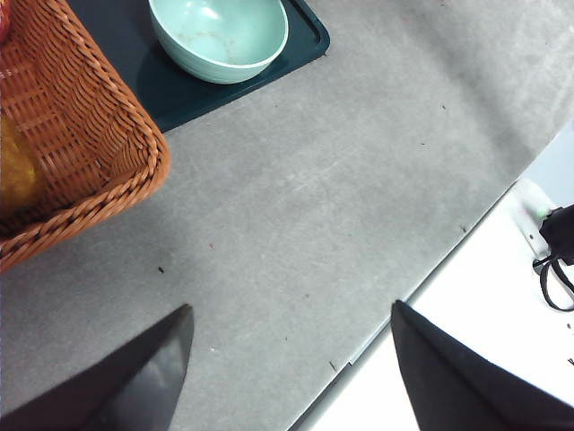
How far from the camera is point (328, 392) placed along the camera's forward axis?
0.331 m

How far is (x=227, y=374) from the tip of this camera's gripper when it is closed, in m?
0.208

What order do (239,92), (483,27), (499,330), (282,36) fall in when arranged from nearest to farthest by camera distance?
1. (282,36)
2. (239,92)
3. (499,330)
4. (483,27)

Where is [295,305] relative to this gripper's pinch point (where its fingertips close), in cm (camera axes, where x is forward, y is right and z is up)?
(22.1, 0.0, -4.6)

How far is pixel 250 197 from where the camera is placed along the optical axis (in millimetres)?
362

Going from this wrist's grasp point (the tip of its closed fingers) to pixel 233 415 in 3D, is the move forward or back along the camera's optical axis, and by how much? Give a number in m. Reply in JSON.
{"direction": "forward", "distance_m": 0.174}

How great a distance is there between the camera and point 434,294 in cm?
40.3

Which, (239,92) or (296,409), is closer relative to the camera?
(296,409)

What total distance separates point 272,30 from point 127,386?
0.363 meters

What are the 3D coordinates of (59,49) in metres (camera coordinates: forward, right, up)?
(0.293, -0.168, 0.119)

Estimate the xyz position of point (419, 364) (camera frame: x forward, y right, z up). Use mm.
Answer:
(99, 30, -36)

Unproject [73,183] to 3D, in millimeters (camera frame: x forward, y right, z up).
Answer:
(296, -160, 23)

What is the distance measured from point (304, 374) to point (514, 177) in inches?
14.68

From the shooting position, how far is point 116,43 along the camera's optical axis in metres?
0.359

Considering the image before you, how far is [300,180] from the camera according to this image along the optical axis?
0.389 metres

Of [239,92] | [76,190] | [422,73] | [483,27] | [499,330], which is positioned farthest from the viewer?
[483,27]

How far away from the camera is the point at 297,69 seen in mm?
438

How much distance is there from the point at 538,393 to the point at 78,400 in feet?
0.275

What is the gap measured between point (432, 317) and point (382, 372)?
0.079m

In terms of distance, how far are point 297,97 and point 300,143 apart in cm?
5.5

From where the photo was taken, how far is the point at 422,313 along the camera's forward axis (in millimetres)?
390

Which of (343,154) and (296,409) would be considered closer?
(296,409)

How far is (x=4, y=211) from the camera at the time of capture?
0.253 metres

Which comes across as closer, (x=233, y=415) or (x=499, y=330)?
(x=233, y=415)

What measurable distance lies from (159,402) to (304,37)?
43.4 centimetres

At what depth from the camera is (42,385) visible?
0.260m

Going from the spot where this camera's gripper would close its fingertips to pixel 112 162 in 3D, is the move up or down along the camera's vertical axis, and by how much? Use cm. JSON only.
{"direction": "up", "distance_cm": 6.9}
